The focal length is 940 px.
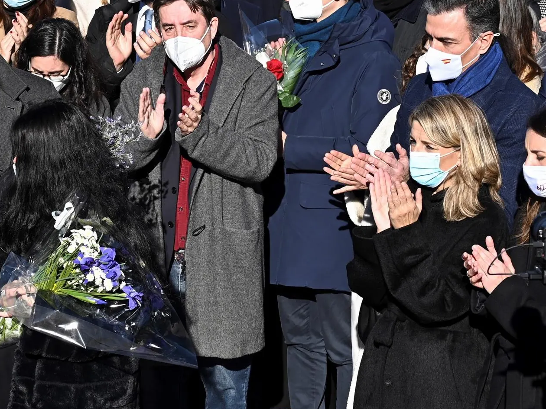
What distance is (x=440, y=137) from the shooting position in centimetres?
423

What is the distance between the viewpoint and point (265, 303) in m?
6.38

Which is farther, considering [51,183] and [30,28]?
[30,28]

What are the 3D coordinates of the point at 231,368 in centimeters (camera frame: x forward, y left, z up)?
(515, 23, -90)

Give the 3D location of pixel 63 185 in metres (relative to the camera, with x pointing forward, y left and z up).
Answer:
(3.75, 0.84, 0.08)

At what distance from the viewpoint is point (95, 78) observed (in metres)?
5.47

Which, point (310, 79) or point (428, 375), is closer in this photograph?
point (428, 375)

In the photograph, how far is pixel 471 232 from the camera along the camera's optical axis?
4.09 meters

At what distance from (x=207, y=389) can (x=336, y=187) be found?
1362mm

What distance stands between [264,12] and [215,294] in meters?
3.36

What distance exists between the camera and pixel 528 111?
4684 mm

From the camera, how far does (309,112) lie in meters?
5.46

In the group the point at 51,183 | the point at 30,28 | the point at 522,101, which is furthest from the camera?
the point at 30,28

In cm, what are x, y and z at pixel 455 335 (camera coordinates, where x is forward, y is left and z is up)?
(410, -79, -57)

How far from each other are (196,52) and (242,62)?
0.26m

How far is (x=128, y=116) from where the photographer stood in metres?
5.10

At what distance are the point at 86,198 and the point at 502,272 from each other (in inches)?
67.4

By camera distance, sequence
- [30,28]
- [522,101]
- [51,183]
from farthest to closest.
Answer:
[30,28] > [522,101] > [51,183]

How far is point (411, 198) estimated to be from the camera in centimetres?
422

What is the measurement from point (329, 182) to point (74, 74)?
160 cm

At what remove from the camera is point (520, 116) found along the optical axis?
15.3 feet

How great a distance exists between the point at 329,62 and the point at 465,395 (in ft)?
7.14

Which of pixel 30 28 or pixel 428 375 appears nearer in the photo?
pixel 428 375
